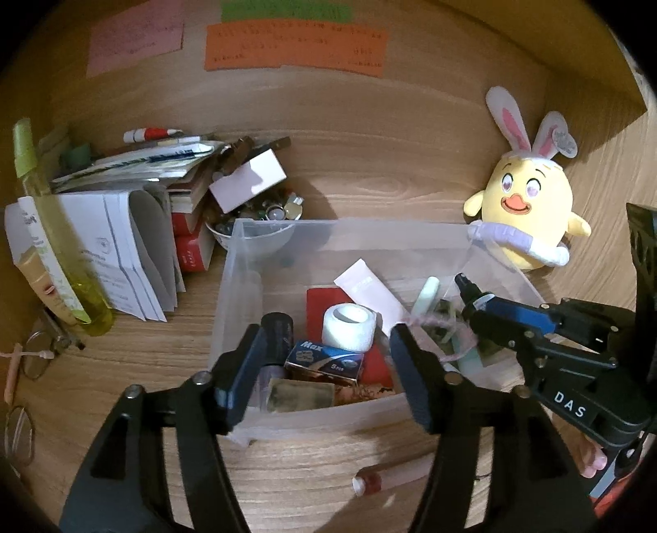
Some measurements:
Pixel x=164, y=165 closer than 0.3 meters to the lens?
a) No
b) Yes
b)
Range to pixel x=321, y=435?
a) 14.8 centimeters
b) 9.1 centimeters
a)
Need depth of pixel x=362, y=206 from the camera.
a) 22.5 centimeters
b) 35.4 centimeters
b)
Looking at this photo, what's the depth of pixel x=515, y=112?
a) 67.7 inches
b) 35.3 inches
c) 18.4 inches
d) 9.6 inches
d)
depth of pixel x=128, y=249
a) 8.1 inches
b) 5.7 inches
b)
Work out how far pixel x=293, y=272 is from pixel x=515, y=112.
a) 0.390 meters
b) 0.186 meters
a)
